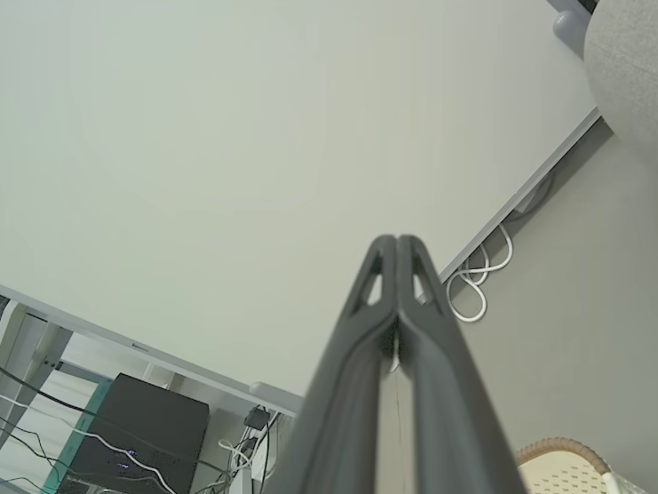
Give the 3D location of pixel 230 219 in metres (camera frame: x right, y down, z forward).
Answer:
(-0.172, -0.049, 0.804)

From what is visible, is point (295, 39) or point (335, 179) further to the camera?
point (335, 179)

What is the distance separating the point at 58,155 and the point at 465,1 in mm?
676

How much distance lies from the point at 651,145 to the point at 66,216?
862 millimetres

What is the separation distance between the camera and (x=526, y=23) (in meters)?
0.598

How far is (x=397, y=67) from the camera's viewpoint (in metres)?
0.645

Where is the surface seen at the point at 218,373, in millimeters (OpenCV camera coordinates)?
(-241, 279, 1022)

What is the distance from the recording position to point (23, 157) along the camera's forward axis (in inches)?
29.67

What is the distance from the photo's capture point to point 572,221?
2.295 ft

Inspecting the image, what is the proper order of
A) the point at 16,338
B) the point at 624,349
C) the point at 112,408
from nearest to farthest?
the point at 624,349
the point at 16,338
the point at 112,408

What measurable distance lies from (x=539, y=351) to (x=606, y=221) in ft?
0.770

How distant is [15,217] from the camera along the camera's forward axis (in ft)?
2.672

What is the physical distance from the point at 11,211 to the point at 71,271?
0.139 metres

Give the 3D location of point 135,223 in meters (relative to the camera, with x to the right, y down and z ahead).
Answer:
(-0.333, -0.042, 0.813)

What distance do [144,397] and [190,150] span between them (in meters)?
1.834

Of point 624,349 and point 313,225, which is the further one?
point 313,225

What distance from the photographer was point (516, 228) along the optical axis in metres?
0.827

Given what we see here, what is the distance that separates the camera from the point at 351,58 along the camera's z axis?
0.642 meters

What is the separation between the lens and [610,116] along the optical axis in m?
0.346

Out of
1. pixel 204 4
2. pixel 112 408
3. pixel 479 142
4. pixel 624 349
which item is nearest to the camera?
pixel 624 349

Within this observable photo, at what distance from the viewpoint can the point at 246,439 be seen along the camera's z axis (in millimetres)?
1560

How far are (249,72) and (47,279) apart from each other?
55.8 centimetres

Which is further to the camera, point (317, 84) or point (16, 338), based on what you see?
point (16, 338)
